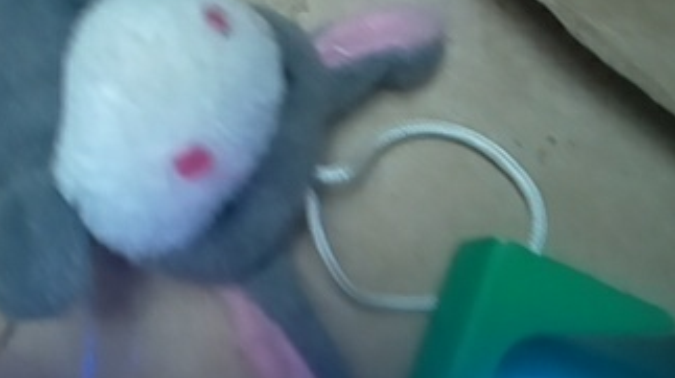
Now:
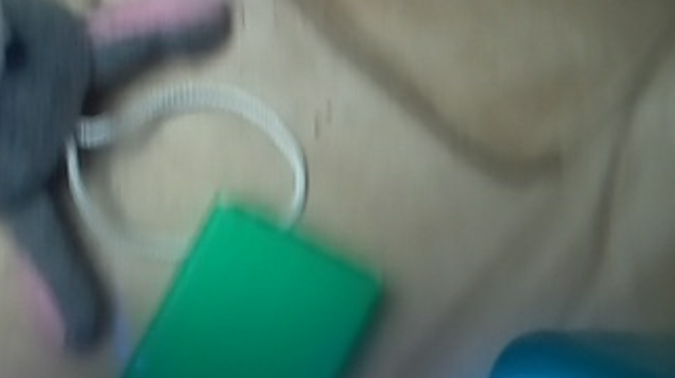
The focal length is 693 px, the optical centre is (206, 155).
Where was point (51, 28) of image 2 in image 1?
[301, 48]
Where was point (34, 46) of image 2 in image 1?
[296, 70]
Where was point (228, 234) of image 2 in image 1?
[511, 272]
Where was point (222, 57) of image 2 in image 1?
[432, 85]
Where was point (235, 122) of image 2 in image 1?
[460, 151]
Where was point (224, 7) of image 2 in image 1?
[439, 28]
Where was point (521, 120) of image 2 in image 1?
out of view
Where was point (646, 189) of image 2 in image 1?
out of view
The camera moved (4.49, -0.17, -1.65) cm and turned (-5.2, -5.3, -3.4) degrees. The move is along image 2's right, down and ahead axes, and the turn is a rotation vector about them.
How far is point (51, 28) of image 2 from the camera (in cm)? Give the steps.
In image 1: (301, 48)
Lens distortion: small
With the camera's turn undone = (301, 48) rotated by (5.2, 5.3, 3.4) degrees = (378, -12)
Shift in x = 378 - 51 = 327 px
Pixels from centre = 378 - 206 = 172 px
Depth = (focal length × move right - pixels from centre × move ahead) / shift = (693 × 4.49 - 172 × (-1.65)) / 327 = (3111.57 - (-283.8)) / 327 = 3395.37 / 327 = 10.4 cm
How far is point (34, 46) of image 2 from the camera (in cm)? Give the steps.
In image 1: (296, 70)
Lens distortion: small
With the camera's turn undone = (296, 70) rotated by (5.2, 5.3, 3.4) degrees = (371, 11)
Shift in x = 371 - 34 = 337 px
Pixels from centre = 371 - 206 = 165 px
Depth = (focal length × move right - pixels from centre × move ahead) / shift = (693 × 4.49 - 165 × (-1.65)) / 337 = (3111.57 - (-272.25)) / 337 = 3383.82 / 337 = 10.0 cm
